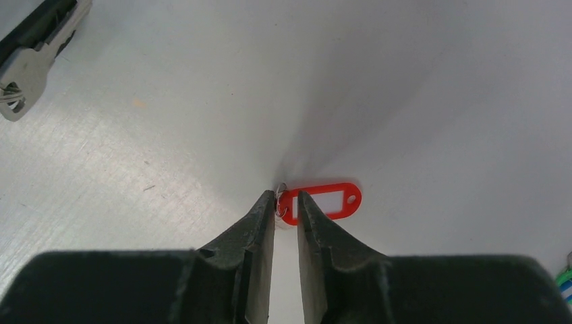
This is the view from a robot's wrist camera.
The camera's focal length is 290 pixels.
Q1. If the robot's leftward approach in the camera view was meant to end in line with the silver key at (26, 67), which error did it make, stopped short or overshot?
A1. Stopped short.

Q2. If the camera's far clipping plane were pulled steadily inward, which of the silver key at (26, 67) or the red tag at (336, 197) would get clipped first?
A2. The red tag.

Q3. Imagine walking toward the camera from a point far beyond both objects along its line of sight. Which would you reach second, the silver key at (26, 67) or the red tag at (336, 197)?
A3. The silver key.

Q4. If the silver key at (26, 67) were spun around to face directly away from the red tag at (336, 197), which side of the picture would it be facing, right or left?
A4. Left.

